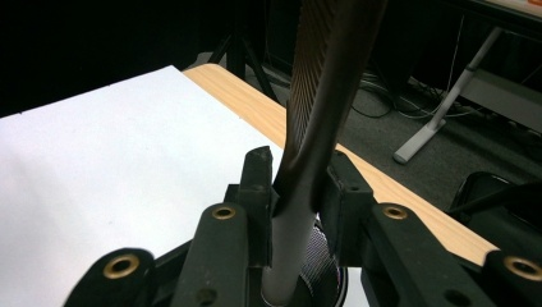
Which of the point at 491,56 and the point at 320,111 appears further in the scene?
the point at 491,56

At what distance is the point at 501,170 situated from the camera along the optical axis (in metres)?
1.346

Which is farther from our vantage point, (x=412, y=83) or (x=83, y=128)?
(x=412, y=83)

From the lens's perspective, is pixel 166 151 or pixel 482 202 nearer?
pixel 166 151

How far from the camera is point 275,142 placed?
17.08 inches

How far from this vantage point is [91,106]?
0.424 m

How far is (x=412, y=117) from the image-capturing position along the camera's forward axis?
5.214 ft

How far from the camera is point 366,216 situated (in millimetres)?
75

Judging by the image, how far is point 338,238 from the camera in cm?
8.0

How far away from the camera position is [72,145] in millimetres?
368

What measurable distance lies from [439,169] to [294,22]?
3.395ft

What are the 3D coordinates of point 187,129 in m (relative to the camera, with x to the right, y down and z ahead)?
(-0.123, -0.034, 0.411)

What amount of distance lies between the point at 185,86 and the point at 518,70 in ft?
5.245

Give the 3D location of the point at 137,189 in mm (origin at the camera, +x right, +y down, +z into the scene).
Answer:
(-158, 44, 330)

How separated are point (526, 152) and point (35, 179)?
1988 mm

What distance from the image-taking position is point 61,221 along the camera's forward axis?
0.293m

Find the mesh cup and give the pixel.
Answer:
[322, 265]

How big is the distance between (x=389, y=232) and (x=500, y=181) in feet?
2.846
